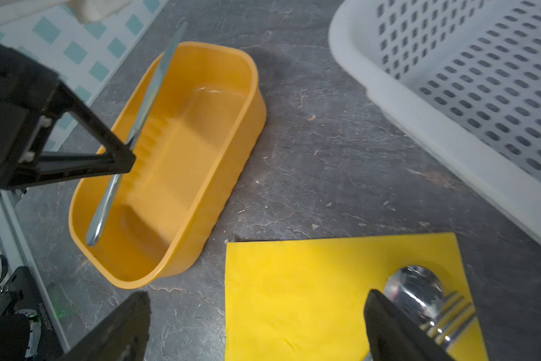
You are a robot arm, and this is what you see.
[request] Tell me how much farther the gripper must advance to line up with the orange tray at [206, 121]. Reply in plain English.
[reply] In the gripper's forward direction, the gap from the tips to the orange tray at [206, 121] measures 25.9 cm.
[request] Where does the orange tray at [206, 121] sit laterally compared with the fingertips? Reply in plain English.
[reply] Centering the tool tip on the orange tray at [206, 121] calls for a sideways translation of 6.4 cm left.
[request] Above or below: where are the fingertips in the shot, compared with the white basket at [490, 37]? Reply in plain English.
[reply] In the shot, the fingertips are below the white basket at [490, 37].
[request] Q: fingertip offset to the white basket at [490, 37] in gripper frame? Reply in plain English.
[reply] Along the gripper's own axes, the white basket at [490, 37] is offset from the fingertips by 21.9 cm right, 8.9 cm up and 18.7 cm forward.
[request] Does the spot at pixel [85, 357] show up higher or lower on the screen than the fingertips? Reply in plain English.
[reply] The spot at pixel [85, 357] is lower in the image.
